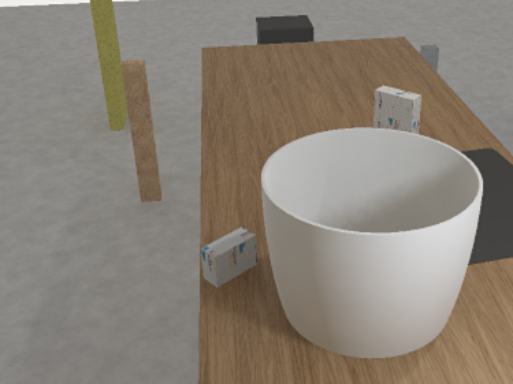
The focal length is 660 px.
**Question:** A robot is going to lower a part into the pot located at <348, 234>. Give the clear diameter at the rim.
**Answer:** 250 mm

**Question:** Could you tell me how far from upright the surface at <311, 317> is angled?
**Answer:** 10 deg

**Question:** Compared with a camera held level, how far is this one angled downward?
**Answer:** 30 deg

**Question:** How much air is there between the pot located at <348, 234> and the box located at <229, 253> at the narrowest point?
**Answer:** 46 mm

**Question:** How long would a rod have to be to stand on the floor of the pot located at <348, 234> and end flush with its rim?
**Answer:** 180 mm

